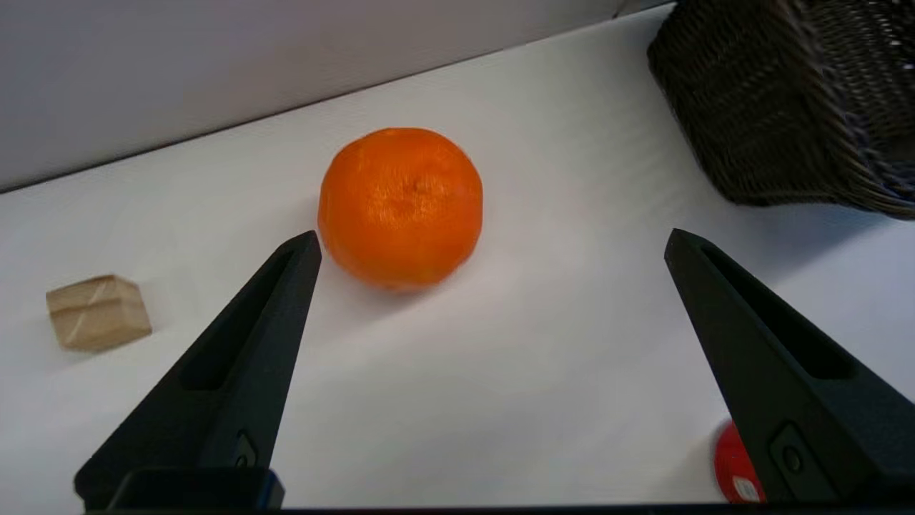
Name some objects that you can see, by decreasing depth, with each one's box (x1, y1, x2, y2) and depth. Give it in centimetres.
red round object: [713, 421, 765, 504]; 24.1 cm
dark brown wicker basket: [648, 0, 915, 219]; 23.5 cm
small wooden block: [46, 275, 152, 350]; 19.0 cm
orange fruit: [318, 128, 483, 290]; 18.6 cm

